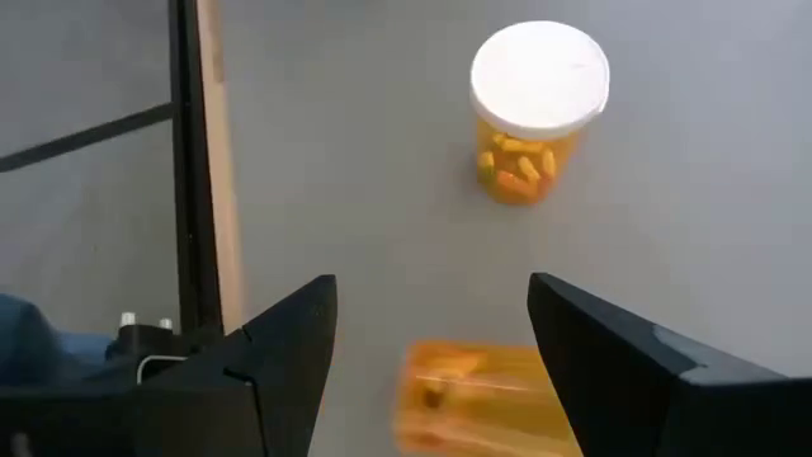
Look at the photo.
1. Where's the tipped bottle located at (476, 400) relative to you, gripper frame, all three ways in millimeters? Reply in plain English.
Roughly 14 mm right, 46 mm down and 12 mm forward.
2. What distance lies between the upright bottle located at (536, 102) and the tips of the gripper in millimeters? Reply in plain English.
Close to 68 mm.
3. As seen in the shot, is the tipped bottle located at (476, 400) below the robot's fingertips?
Yes.
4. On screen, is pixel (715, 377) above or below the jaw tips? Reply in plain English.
In the picture, pixel (715, 377) is below the jaw tips.
